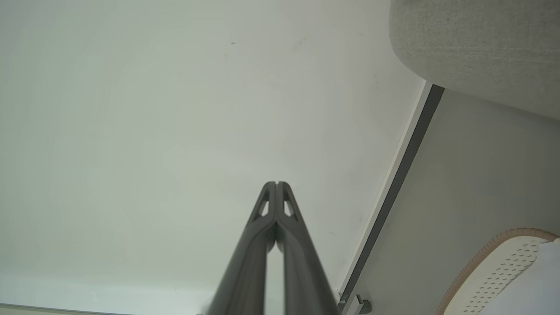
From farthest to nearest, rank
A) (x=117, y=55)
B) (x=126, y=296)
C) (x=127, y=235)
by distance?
(x=126, y=296) > (x=127, y=235) > (x=117, y=55)

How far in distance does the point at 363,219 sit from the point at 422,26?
695 mm

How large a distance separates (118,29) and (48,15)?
16.2 cm

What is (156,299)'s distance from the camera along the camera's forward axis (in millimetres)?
1016

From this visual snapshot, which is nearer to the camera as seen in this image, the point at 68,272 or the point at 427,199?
the point at 427,199

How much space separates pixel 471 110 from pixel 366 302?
2.586ft

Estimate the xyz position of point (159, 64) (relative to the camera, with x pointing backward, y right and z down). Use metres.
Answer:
(-0.526, -0.302, -0.273)

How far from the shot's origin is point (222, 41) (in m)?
0.510

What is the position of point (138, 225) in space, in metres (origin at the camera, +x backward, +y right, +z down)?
(-0.778, -0.520, 0.190)

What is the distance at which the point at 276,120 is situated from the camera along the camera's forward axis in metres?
0.614

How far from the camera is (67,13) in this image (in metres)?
0.455

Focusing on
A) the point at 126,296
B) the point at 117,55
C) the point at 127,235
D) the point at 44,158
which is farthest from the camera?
the point at 126,296

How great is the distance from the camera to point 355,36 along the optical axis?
0.518 metres

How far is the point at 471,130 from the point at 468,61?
1.373ft

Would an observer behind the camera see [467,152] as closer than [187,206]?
Yes

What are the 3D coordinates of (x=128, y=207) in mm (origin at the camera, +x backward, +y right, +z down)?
(-733, -526, 115)

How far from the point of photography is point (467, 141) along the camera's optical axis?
0.523 meters

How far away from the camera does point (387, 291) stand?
0.787 metres

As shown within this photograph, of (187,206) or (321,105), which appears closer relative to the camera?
(321,105)

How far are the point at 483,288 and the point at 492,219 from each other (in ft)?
0.543

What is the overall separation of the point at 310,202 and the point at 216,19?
59.8 centimetres

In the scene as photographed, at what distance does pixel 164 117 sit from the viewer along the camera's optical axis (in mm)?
593

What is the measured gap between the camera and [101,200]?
71.0cm
